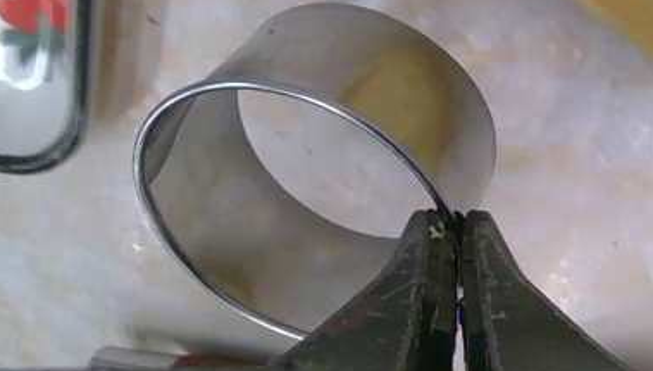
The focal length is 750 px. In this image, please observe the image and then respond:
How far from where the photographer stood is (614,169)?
0.613 ft

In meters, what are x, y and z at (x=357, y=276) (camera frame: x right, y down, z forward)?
(0.008, 0.023, 0.190)

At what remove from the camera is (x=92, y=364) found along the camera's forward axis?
0.344 meters

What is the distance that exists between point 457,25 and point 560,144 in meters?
0.042

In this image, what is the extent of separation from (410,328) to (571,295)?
0.143 meters

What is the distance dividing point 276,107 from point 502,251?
0.122m

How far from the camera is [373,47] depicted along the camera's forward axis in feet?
0.511

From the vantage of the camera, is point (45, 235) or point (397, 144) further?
point (45, 235)

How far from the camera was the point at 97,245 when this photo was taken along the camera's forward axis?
29.9cm

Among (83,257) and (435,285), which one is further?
(83,257)

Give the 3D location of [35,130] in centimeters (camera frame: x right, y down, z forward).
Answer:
(-9.5, -1.9, 27.1)

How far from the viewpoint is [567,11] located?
16.9 centimetres

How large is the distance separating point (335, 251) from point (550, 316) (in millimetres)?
111

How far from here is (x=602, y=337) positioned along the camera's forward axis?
221mm

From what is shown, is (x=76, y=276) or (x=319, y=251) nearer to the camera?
(x=319, y=251)

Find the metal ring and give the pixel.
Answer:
(428, 109)

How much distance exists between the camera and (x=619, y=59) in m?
0.170

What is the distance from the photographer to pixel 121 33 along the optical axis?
23.4cm
